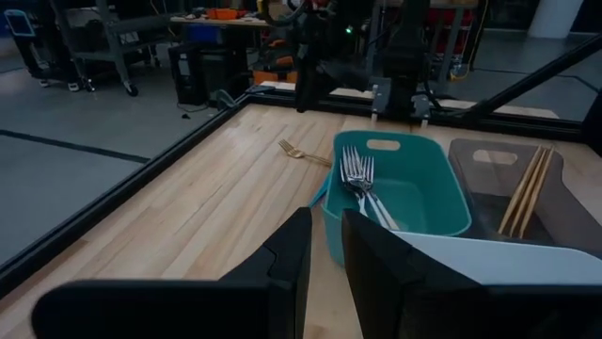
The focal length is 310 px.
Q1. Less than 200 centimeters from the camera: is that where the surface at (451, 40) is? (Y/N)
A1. N

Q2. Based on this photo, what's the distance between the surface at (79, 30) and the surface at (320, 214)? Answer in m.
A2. 4.115 meters or so.

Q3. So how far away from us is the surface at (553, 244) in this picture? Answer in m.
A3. Approximately 0.365 meters.

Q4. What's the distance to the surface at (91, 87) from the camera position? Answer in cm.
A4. The camera is 345.3 centimeters from the surface at (91, 87).

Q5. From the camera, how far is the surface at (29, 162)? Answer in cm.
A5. I'd say 211.4 centimeters.

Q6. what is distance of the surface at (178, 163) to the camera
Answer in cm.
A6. Around 52.6 centimeters.

